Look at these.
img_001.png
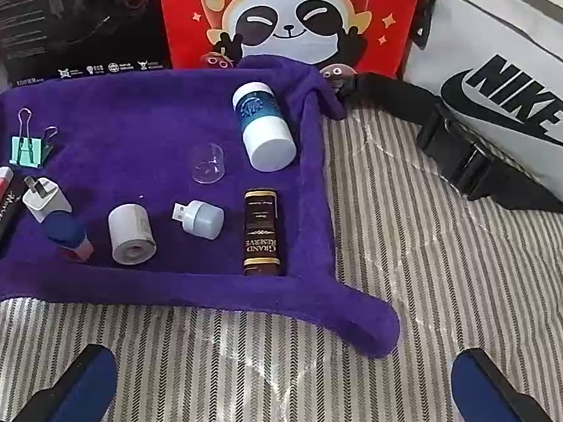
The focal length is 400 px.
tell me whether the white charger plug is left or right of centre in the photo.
left

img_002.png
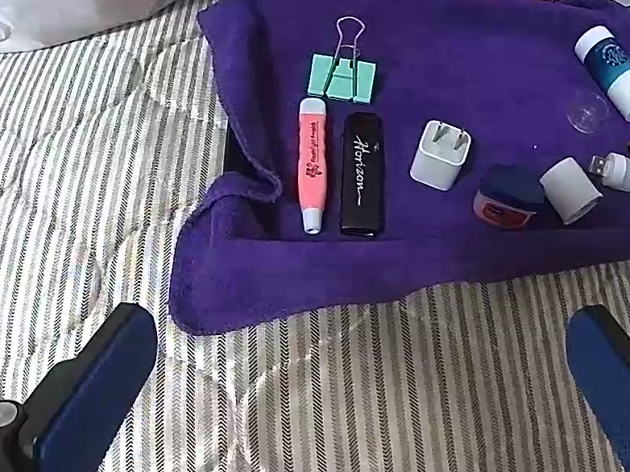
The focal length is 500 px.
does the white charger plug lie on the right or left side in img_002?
right

